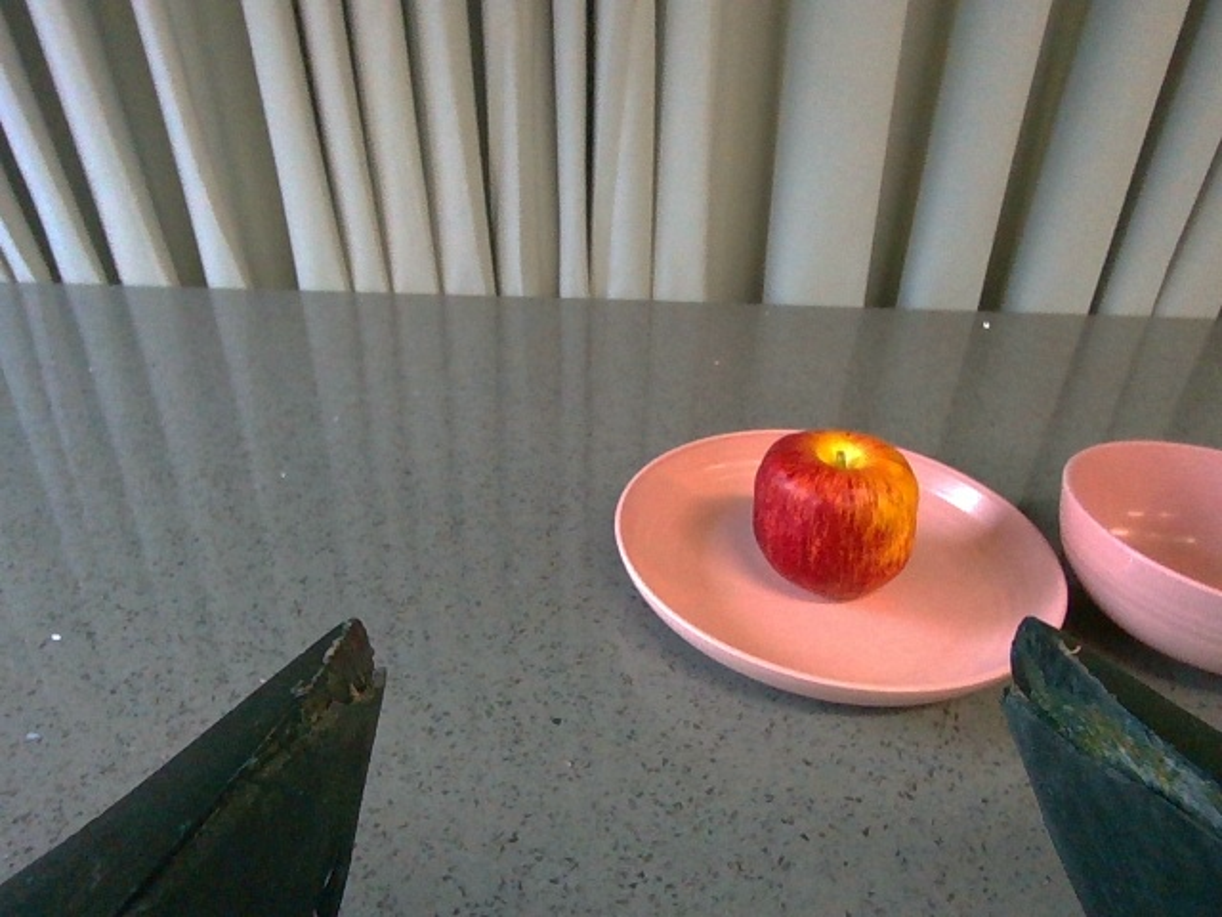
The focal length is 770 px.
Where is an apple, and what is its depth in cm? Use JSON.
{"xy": [833, 511], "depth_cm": 30.4}
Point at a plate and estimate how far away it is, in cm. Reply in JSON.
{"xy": [927, 639], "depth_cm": 31.5}
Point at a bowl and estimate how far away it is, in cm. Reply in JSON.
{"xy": [1138, 501], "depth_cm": 37.0}
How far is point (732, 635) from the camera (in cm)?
31.2
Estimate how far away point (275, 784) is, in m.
0.07
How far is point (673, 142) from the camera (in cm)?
64.0
